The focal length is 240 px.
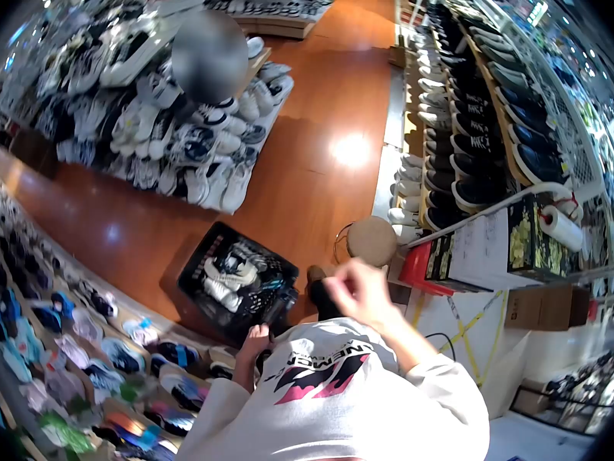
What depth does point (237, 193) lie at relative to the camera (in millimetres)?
1030

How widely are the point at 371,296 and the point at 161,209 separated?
169.2 cm

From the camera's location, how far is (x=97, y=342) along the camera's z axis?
2.037ft

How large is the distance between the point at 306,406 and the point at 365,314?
0.151 m

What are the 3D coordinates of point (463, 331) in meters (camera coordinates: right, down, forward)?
(1.075, 0.693, 1.242)

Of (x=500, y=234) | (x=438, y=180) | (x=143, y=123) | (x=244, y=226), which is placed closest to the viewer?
(x=500, y=234)

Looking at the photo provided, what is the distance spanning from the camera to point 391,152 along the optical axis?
1509 mm

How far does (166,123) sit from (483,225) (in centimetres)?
124.0

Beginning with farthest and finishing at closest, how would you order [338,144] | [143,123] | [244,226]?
[338,144]
[244,226]
[143,123]

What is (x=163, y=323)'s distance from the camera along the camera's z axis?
40.49 inches

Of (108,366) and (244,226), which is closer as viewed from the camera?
(108,366)

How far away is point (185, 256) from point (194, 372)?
68.3 cm

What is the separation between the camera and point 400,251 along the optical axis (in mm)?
1313

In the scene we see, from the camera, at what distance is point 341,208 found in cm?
142.4

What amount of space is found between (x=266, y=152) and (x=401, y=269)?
1136 millimetres

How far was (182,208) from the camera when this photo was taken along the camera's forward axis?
1.445m

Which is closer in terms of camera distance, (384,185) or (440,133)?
(440,133)

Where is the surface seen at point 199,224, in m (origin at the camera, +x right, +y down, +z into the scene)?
(-0.705, -0.040, 1.430)

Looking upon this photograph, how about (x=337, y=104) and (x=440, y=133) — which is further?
(x=337, y=104)

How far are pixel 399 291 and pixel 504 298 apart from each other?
95.2cm

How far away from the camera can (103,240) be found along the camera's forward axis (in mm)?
1546

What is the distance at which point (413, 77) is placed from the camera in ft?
5.097

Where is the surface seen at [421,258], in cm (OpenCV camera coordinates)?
(63.2, 15.7, 119.0)
